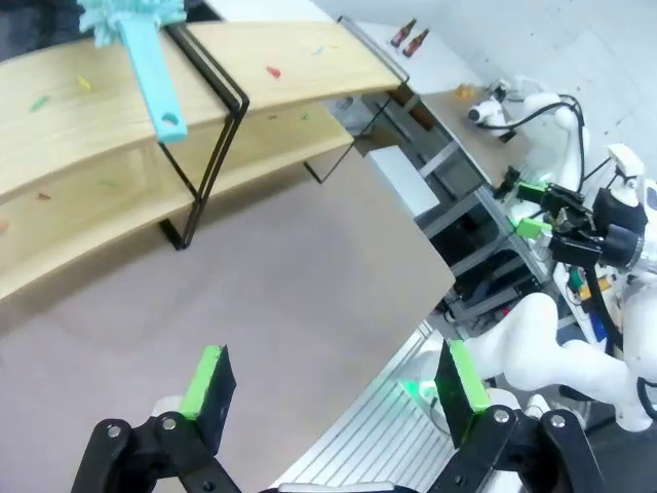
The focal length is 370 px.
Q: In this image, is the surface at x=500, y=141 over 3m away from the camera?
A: No.
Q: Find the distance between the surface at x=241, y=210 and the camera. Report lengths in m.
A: 0.77m.
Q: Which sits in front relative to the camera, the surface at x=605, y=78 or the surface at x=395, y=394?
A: The surface at x=395, y=394.
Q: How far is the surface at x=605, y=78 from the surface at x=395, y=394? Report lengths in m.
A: 3.32m.
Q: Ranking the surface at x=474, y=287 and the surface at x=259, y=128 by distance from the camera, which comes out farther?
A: The surface at x=474, y=287.
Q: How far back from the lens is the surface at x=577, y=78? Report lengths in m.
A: 2.57m.
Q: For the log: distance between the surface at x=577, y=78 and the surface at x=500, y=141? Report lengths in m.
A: 1.47m.
